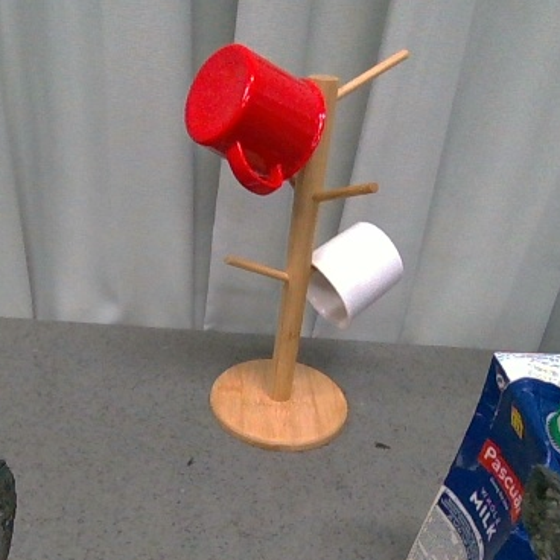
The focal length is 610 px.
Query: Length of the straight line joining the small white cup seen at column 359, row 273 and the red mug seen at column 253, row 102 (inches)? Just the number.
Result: 7.1
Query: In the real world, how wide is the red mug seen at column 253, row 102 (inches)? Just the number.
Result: 3.6
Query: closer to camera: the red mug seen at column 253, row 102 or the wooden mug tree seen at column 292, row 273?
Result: red mug
